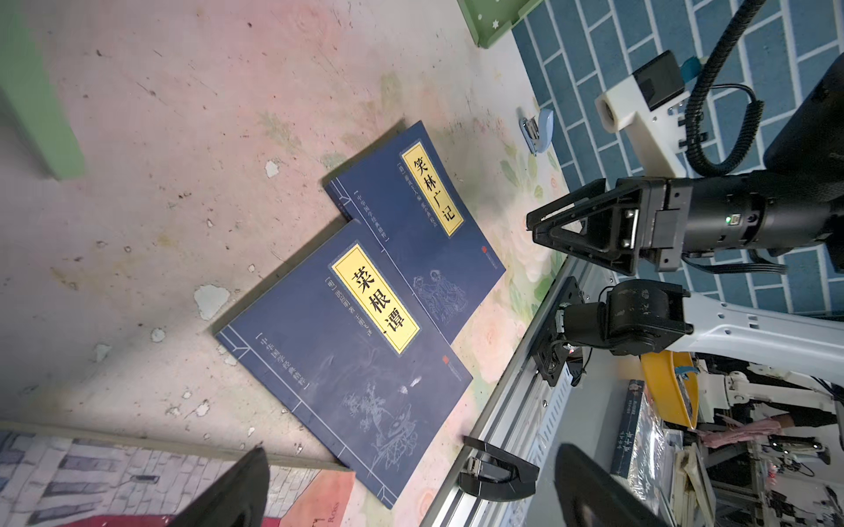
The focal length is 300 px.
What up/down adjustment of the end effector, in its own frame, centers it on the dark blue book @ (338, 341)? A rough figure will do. Down: 48 millimeters.
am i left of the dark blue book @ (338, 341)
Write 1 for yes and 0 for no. 0
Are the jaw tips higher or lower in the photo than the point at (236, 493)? Higher.
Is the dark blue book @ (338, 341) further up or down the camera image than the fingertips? Up.
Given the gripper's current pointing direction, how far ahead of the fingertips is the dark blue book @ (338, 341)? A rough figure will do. Approximately 125 millimeters.
